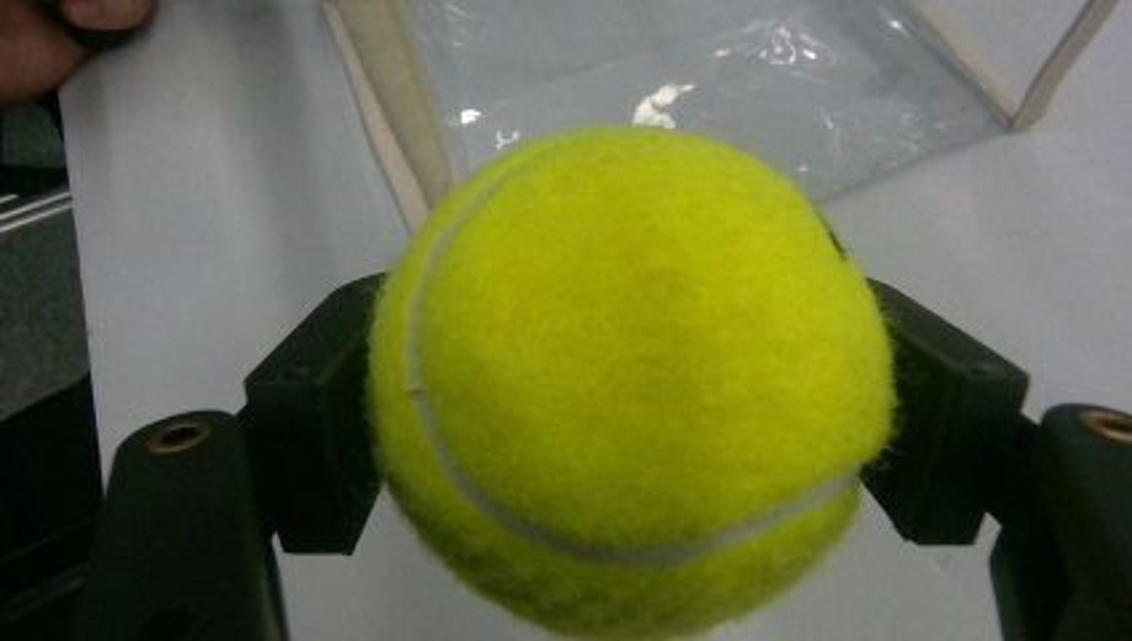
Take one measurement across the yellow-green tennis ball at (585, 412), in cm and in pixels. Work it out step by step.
Physical size ≈ 6.4 cm
Edge pixels: (418, 531), (832, 238)
Apparent size = √((832 - 418)² + (531 - 238)²) = 507 px
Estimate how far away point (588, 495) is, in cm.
6.2
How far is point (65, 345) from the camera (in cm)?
96.8
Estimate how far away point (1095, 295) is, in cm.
20.9
